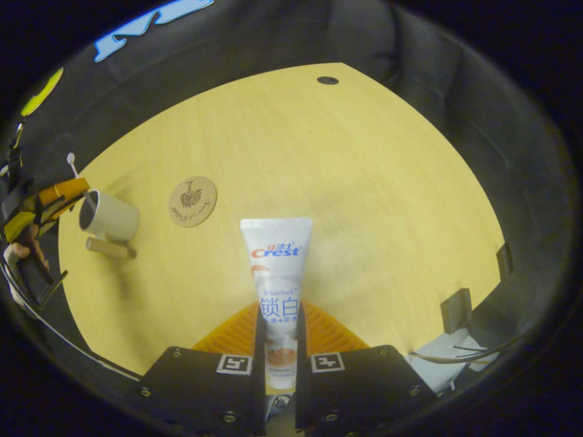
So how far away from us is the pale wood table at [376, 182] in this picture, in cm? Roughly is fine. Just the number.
28
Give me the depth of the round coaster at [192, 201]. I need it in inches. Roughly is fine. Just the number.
12
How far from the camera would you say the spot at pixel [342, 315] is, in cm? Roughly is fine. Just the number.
23
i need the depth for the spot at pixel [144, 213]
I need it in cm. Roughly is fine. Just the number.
30
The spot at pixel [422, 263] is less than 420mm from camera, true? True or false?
true
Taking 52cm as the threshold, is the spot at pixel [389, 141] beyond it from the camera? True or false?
false
